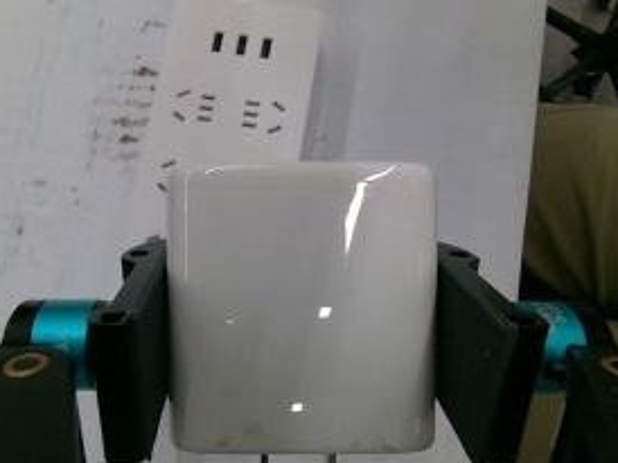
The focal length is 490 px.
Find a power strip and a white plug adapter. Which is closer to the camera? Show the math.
Power strip: at (231, 95), depth ≈ 27.1 cm
White plug adapter: at (301, 240), depth ≈ 8.9 cm
Compare the depths: 8.9 < 27.1
Closer to the camera: white plug adapter
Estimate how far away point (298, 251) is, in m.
0.089
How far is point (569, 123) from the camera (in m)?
0.439
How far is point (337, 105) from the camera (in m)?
0.298
